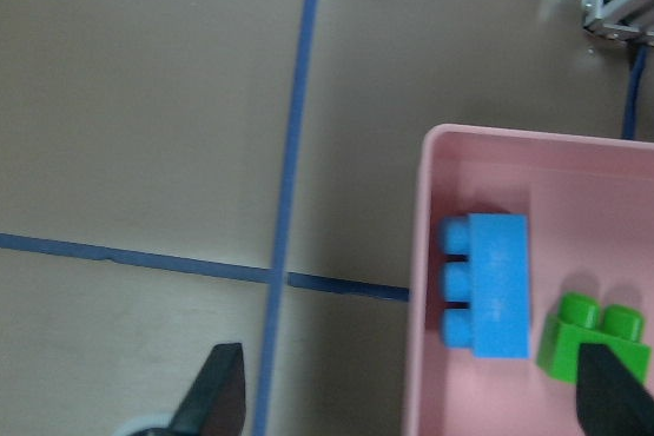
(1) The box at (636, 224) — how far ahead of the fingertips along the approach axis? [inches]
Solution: 9.6 inches
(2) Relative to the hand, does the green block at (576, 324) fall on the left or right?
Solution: Right
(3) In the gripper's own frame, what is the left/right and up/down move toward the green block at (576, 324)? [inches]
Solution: 4.9 inches to the right; 3.1 inches down
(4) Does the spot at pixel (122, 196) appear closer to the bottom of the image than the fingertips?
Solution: No
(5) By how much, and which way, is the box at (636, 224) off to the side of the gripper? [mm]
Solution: 182 millimeters to the right
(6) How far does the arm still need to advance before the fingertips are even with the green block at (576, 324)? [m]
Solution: 0.200 meters
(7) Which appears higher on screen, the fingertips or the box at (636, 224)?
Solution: The box at (636, 224)
